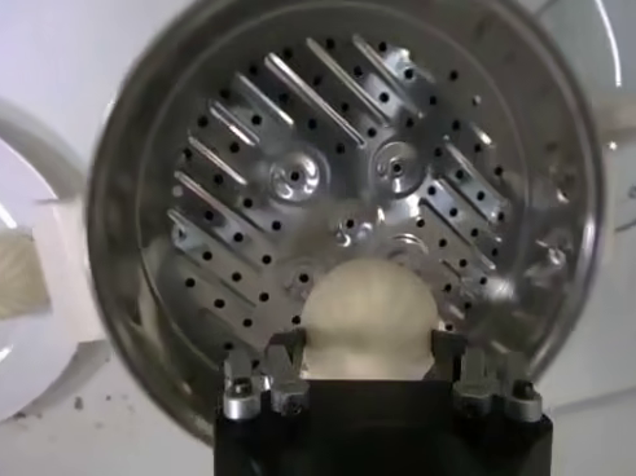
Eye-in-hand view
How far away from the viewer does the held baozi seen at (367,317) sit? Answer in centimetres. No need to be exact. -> 22 centimetres
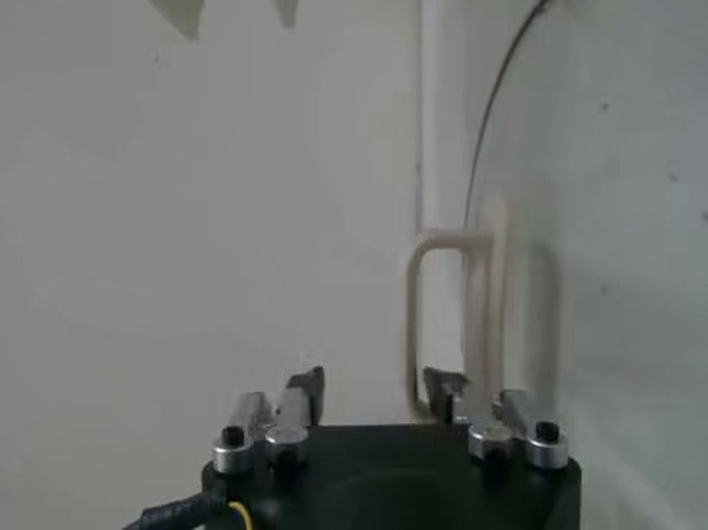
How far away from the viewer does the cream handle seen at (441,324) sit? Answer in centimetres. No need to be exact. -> 46 centimetres
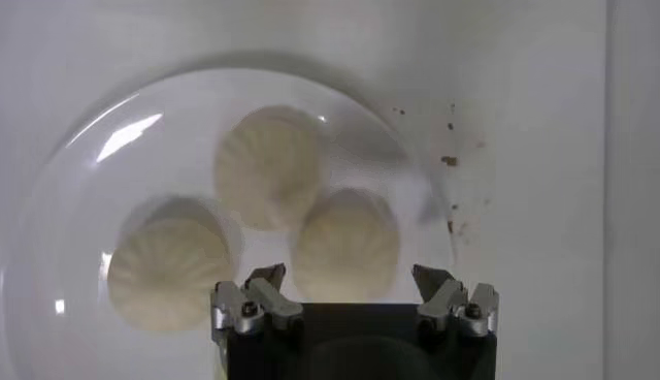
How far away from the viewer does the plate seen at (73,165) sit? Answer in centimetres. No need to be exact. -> 23 centimetres
